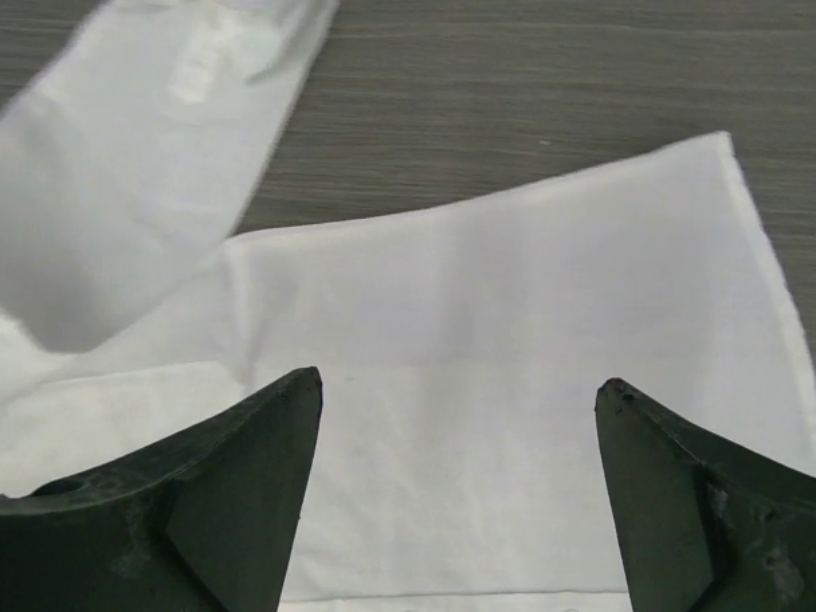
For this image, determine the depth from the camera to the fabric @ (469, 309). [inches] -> approximately 12 inches
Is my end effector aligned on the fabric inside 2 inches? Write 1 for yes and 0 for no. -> 0
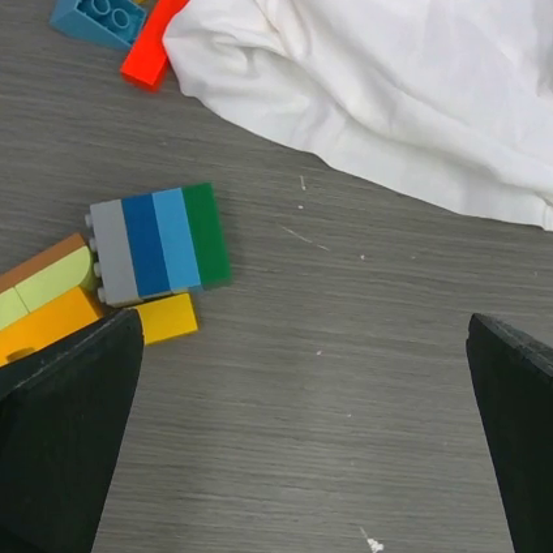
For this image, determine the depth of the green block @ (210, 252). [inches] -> approximately 14 inches
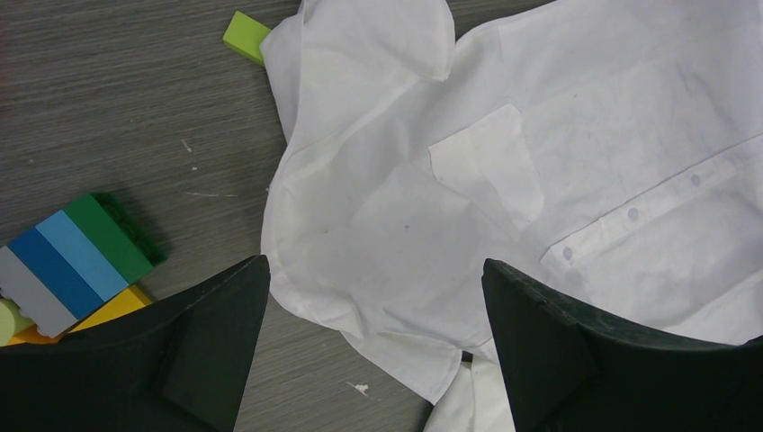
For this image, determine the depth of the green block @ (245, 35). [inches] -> approximately 11 inches
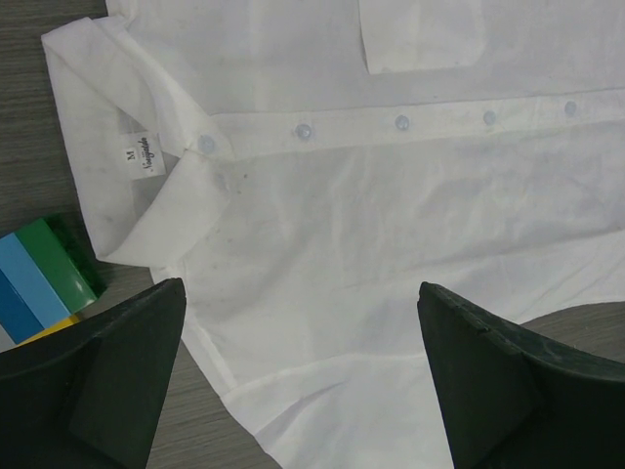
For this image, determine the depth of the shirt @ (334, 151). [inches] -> approximately 13 inches
